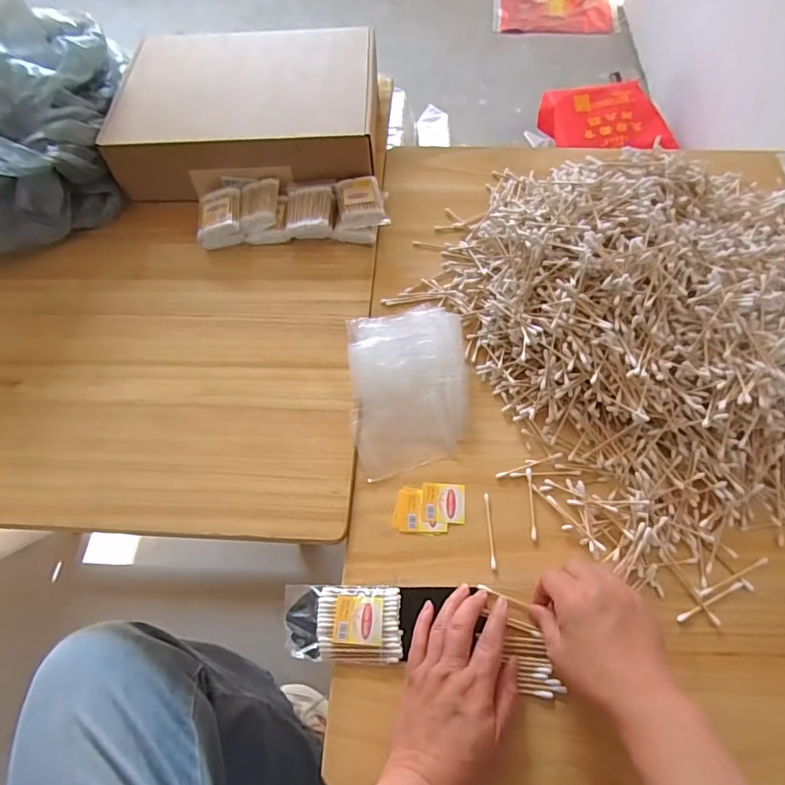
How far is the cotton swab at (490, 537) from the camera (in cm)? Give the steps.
Opposite edges: (485, 492), (494, 573)
Actual size ≈ 7.9 cm
Size in pixels = √((494 − 485)² + (573 − 492)²) = 81 px
Focal length ≈ 500 px
Depth = focal length × actual size / size in pixels = 500 × 7.9 / 81 = 48.8 cm
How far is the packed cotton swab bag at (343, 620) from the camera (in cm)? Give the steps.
Opposite edges: (284, 623), (400, 625)
Actual size ≈ 10.4 cm
Size in pixels = √((400 − 284)² + (625 − 623)²) = 116 px
Depth = focal length × actual size / size in pixels = 500 × 10.4 / 116 = 44.8 cm
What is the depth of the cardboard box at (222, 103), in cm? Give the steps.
Opposite edges: (97, 137), (378, 125)
Actual size ≈ 40.3 cm
Size in pixels = √((378 − 97)² + (137 − 125)²) = 281 px
Depth = focal length × actual size / size in pixels = 500 × 40.3 / 281 = 71.7 cm
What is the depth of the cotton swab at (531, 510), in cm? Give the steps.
Opposite edges: (528, 466), (535, 543)
Actual size ≈ 7.6 cm
Size in pixels = √((535 − 528)² + (543 − 466)²) = 77 px
Depth = focal length × actual size / size in pixels = 500 × 7.6 / 77 = 49.4 cm
